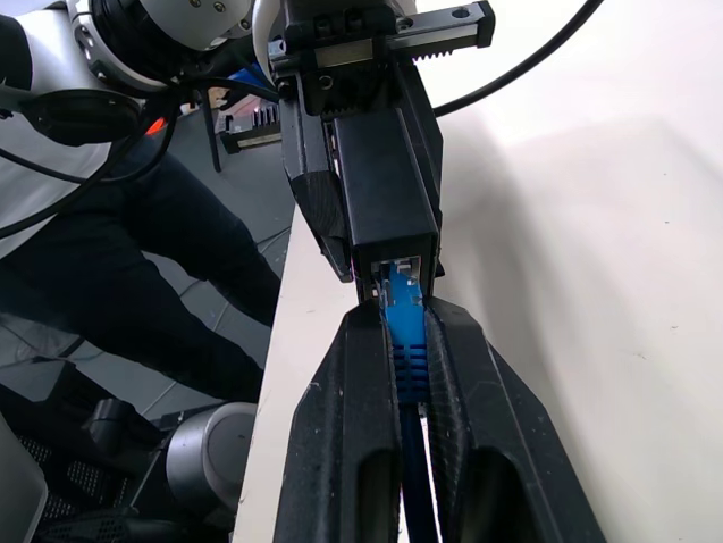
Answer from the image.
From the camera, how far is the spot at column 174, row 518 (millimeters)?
Somewhere near 386 millimeters.
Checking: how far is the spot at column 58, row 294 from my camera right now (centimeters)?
The depth is 62 centimeters.
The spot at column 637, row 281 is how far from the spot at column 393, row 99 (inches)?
I get 5 inches.
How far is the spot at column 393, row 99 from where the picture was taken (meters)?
I'd say 0.14 meters.
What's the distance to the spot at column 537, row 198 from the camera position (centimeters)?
Around 24 centimeters.
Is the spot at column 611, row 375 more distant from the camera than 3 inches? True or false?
True
